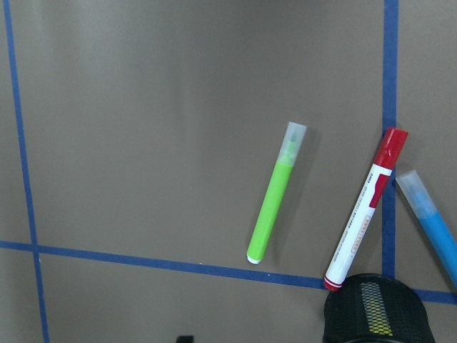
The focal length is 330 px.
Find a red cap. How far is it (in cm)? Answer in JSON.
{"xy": [393, 143], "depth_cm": 25.2}
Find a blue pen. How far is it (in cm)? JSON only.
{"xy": [433, 225], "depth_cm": 25.1}
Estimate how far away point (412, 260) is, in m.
0.270
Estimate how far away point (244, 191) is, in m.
0.309
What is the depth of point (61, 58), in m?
0.358
